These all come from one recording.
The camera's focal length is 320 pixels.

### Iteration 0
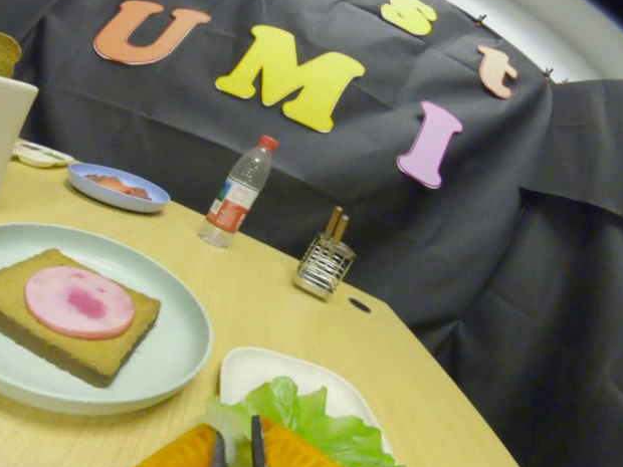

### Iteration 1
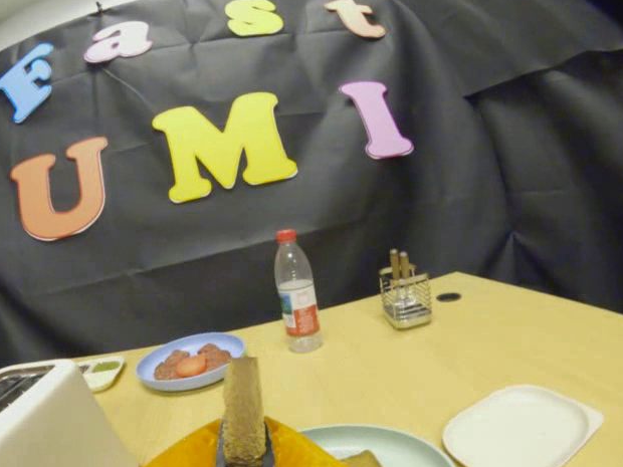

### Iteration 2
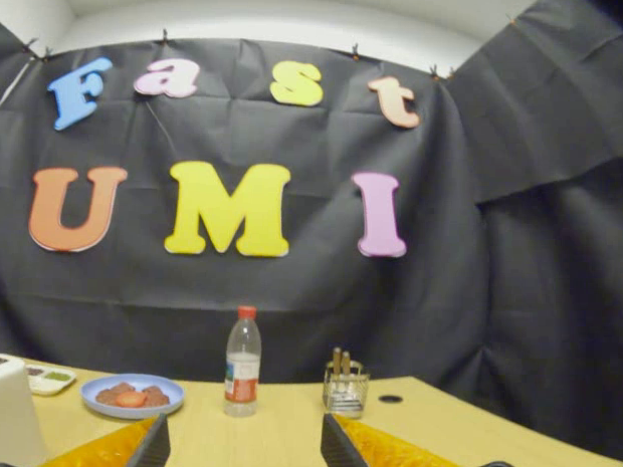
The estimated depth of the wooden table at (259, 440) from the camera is 39.7 cm.
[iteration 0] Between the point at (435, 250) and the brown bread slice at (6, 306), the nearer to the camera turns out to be the brown bread slice at (6, 306).
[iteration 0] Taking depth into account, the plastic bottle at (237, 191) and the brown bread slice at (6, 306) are 46.0 cm apart.
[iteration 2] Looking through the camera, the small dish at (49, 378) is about 44.8 cm away.
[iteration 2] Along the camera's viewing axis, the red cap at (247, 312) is 55.3 cm out.
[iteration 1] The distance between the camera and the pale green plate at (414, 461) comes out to 19.7 cm.
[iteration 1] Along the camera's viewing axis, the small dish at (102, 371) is 47.9 cm out.
